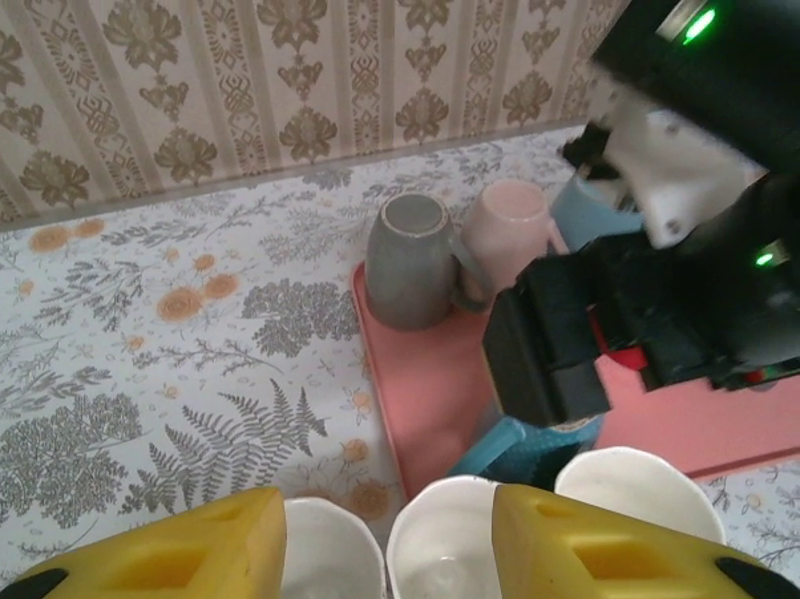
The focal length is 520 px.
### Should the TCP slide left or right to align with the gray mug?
right

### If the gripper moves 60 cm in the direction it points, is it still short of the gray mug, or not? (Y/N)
N

